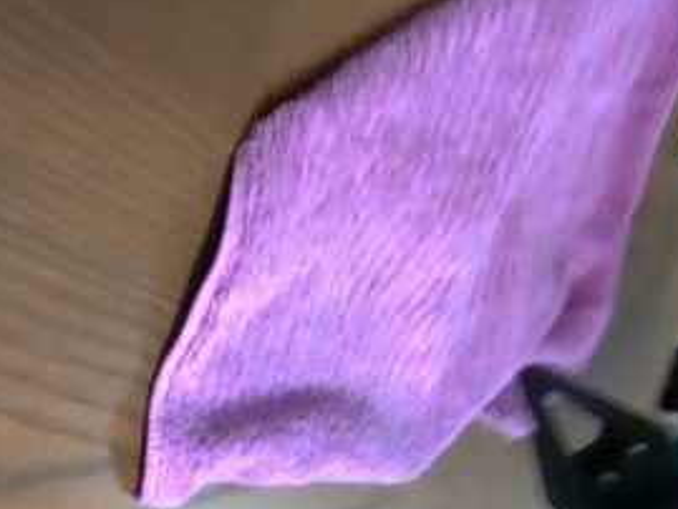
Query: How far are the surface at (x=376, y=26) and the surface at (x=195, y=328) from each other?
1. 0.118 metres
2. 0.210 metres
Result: 1
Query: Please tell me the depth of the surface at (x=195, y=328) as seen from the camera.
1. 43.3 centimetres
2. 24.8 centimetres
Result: 2
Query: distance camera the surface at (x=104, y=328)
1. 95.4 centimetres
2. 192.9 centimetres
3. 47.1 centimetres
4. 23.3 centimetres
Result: 4
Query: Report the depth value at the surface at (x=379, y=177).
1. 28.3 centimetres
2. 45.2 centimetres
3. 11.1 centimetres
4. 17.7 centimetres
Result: 1
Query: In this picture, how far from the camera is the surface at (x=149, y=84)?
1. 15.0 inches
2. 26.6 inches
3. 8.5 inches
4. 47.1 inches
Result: 3
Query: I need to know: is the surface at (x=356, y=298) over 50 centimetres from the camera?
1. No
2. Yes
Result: 1
